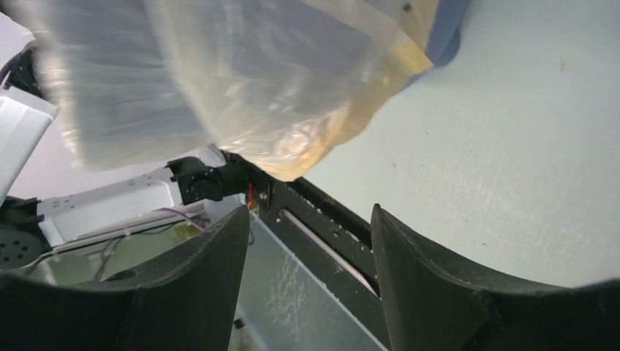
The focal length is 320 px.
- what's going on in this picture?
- a wrist camera looks past two black gripper fingers at a blurry translucent plastic bag over a pale tabletop, with a white and black robot arm off to the left.
- What distance separates the bag at [241, 80] from the camera?
- About 13.3 cm from the camera.
- The bag at [241, 80] from the spot at pixel [438, 78], distance?
- Around 21.7 cm.
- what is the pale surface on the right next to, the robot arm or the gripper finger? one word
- finger
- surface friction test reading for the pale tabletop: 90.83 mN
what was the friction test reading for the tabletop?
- 90.83 mN
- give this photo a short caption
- gripper near a plastic bag
- What's the depth of the spot at pixel [448, 46] in this frame?
- Estimated at 26.7 cm.
- What is the distance between the spot at pixel [448, 46] and the spot at pixel [277, 85], measured point to point?
- Approximately 19.3 cm.
